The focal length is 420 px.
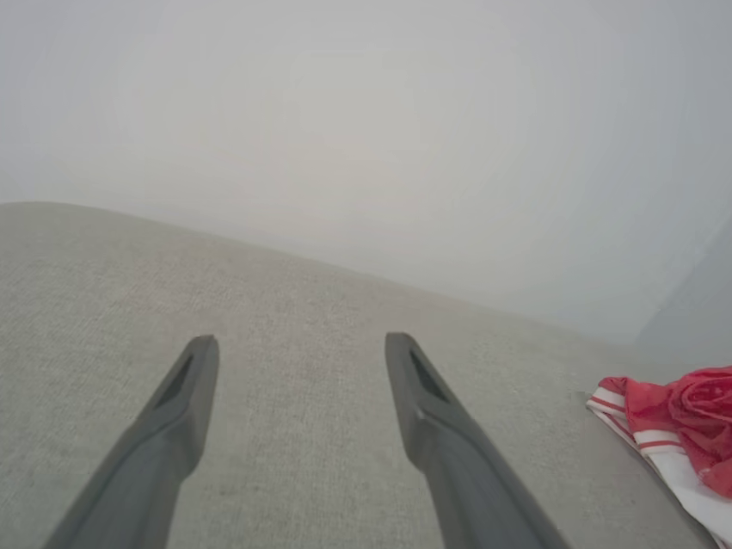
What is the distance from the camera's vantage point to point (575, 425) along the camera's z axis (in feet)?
1.10

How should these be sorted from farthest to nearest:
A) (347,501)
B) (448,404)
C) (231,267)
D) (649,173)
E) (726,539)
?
(649,173), (231,267), (726,539), (347,501), (448,404)

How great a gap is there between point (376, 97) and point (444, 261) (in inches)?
10.93

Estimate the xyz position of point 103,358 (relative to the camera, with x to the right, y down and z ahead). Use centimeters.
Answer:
(-16.4, 5.2, 24.2)

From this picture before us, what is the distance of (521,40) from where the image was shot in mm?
588

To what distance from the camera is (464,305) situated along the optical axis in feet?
1.57

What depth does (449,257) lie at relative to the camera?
2.370 feet

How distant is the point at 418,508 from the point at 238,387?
12.7 cm

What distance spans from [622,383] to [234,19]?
597mm

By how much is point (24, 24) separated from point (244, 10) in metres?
0.30

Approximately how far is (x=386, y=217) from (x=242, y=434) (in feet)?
1.64

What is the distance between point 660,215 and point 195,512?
2.600 feet

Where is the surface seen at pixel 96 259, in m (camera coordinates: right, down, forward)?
(-0.232, -0.014, 0.338)

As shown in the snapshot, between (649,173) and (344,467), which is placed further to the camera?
(649,173)

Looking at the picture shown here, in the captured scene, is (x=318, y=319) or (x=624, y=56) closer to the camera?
(x=318, y=319)

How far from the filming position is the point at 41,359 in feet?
0.74

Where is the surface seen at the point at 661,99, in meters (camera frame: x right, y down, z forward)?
(0.406, -0.241, 0.642)

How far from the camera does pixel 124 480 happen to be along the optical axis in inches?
2.38

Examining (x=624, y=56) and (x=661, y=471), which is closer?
(x=661, y=471)

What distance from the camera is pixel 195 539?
0.573 ft

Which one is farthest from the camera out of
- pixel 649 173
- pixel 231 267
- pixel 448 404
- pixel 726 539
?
pixel 649 173

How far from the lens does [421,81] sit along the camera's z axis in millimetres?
598

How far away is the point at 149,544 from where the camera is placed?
57 millimetres
